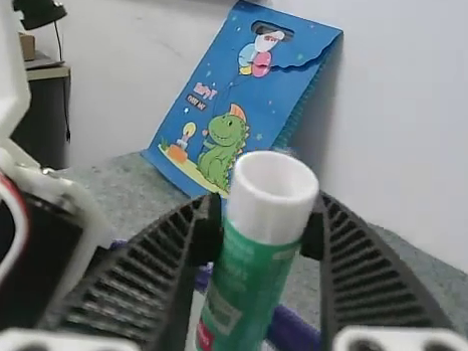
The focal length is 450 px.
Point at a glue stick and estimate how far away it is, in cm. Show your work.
Pixel: (257, 259)
Edge pixels: (222, 248), (290, 270)
Apparent size = sqrt((290 - 222)^2 + (270 - 248)^2) = 71 px
Physical size: about 1.8 cm
Distance = focal length * physical size / apparent size = 450 * 1.8 / 71 = 11.4 cm
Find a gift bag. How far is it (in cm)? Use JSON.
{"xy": [246, 109], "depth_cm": 55.6}
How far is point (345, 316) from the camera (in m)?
0.08
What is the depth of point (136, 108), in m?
0.91
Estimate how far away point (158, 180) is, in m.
0.61
